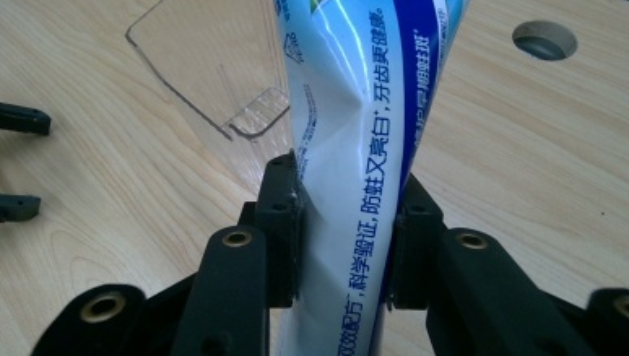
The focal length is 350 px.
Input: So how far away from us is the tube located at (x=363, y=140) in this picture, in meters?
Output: Roughly 0.070 meters.
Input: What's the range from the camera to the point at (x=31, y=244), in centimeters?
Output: Approximately 24.4 centimeters.
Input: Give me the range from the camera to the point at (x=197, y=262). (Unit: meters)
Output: About 0.228 meters from the camera.
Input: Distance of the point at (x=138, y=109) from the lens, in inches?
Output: It's roughly 11.6 inches from the lens.
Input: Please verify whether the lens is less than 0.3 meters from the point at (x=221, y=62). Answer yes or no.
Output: Yes.
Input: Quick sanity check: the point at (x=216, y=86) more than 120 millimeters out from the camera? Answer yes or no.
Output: Yes.
